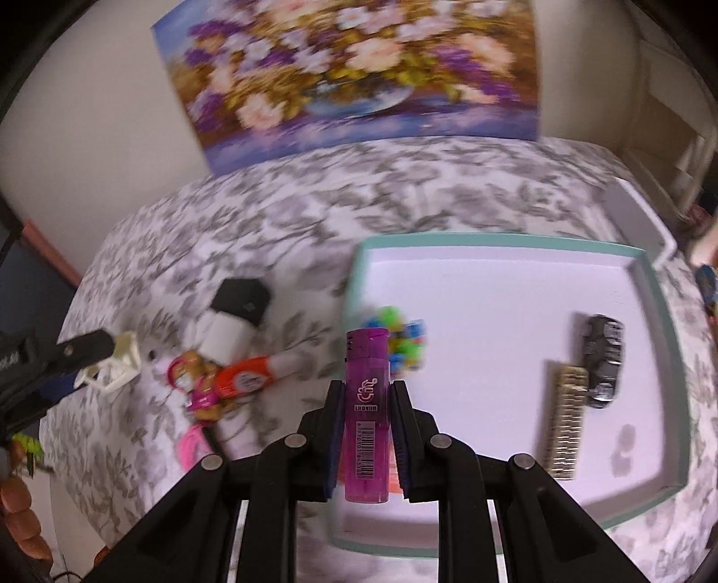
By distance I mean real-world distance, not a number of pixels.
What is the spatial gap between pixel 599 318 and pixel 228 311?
308 mm

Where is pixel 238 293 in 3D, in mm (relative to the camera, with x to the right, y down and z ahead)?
(-113, -20, 231)

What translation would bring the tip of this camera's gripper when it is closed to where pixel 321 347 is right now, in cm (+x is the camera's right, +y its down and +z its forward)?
(-3.5, -1.1, 9.1)

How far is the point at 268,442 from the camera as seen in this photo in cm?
19.0

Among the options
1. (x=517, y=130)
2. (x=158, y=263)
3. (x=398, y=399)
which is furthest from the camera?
(x=158, y=263)

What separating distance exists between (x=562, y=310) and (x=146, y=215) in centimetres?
77.8

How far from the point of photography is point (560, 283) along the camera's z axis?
197mm

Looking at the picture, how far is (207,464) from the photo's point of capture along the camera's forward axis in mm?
64

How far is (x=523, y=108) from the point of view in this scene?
0.270 metres

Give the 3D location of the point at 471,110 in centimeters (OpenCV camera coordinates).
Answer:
(15.8, -30.0, 29.9)

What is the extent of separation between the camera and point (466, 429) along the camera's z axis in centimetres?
16.5

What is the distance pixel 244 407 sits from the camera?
0.681 ft

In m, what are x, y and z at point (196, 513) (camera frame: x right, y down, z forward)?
(-0.041, 0.049, 0.045)

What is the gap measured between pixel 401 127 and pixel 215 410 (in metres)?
0.430

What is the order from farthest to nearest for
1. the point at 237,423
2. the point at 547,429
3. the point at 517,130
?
the point at 517,130 > the point at 237,423 > the point at 547,429

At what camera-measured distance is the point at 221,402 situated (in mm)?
199

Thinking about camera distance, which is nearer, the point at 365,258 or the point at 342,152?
the point at 365,258

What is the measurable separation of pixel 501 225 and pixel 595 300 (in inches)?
4.69

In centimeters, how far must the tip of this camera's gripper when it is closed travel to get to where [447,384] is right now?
7.9

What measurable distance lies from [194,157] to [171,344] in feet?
1.426

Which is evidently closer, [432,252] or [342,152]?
[432,252]

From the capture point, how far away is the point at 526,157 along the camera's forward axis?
0.950 feet

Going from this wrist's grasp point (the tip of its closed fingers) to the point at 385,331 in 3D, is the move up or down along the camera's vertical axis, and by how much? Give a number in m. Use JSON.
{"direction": "up", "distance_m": 0.030}

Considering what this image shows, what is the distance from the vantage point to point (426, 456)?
0.244ft

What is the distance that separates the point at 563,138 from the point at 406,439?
1.737ft

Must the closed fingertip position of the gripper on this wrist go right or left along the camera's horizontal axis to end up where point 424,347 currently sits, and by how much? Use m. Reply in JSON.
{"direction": "right", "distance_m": 0.043}
